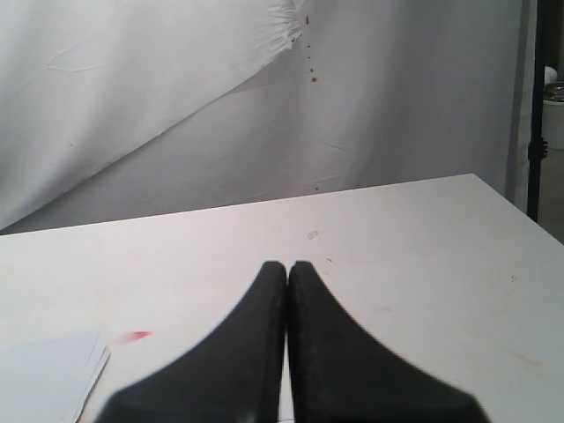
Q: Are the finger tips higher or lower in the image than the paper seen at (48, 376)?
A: higher
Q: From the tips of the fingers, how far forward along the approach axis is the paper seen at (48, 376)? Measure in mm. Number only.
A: 218
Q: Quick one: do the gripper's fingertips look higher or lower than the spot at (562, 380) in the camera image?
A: higher
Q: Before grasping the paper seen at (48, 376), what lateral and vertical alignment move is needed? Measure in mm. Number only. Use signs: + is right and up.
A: -211, -222
